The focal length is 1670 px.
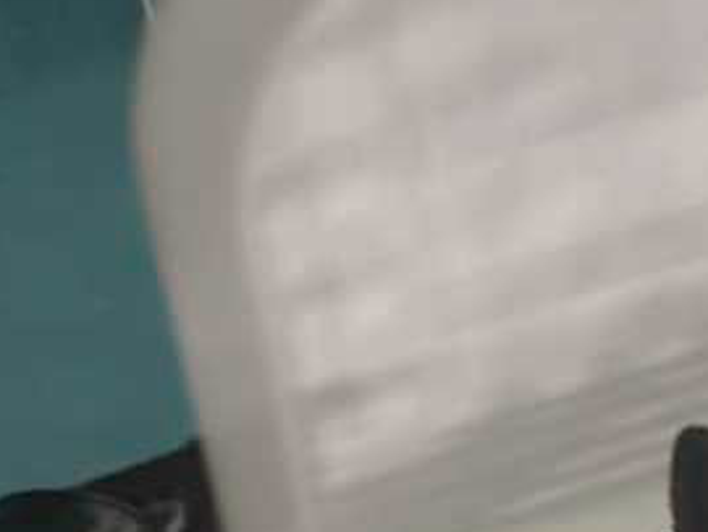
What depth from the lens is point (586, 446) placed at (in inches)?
9.79

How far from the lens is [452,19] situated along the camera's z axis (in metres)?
0.219

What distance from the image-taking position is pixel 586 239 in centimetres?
23.7

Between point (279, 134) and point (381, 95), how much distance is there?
14 millimetres

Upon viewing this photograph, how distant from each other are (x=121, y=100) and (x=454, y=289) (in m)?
0.054

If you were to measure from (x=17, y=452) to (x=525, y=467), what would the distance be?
74mm

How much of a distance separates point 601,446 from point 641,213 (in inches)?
1.46

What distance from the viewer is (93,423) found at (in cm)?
22.9

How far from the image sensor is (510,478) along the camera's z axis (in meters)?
0.248

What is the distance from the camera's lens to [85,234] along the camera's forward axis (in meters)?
0.220

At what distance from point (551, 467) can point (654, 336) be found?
25 mm

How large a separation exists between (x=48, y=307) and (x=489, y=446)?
0.068 m

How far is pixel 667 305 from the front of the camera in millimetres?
244

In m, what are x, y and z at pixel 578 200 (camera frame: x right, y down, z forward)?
(0.031, -0.009, 0.234)

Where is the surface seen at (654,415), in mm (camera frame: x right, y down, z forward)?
(45, 23, 250)

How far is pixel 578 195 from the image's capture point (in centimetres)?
23.4

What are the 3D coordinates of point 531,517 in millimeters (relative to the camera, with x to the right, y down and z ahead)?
(26, 38, 248)

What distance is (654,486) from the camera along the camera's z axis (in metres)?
0.246
